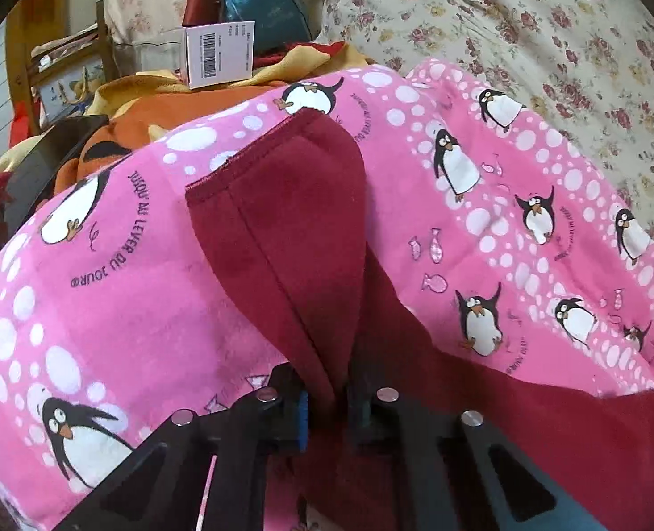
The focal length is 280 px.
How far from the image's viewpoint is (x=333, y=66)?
0.731ft

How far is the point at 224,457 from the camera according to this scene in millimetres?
50

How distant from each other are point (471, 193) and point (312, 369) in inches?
6.74

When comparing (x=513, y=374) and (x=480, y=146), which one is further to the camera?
(x=480, y=146)

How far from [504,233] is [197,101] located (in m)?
0.26

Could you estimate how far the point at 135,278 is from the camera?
85mm

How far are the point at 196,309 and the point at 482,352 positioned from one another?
0.531 ft

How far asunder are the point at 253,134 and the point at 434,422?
0.469 feet

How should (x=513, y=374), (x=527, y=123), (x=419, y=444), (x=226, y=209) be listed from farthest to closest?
(x=527, y=123), (x=513, y=374), (x=226, y=209), (x=419, y=444)

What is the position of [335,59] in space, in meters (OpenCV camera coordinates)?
(0.009, -0.210, 0.222)

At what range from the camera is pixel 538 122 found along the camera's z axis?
0.18m

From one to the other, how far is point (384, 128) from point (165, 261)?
0.486ft

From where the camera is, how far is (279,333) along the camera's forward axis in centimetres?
8.7

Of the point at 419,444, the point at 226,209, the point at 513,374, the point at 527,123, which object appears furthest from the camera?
the point at 527,123

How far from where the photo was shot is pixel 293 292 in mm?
86

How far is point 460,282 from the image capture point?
0.556 ft

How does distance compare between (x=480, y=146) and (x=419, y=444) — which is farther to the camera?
(x=480, y=146)

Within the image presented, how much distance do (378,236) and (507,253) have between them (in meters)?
0.11

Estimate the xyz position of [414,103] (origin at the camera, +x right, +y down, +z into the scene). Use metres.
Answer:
(0.065, -0.120, 0.170)

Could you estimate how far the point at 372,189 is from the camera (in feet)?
0.49

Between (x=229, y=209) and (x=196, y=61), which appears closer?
(x=229, y=209)

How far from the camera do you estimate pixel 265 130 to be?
129 mm

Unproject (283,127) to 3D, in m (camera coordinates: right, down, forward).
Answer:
(-0.016, -0.050, 0.090)
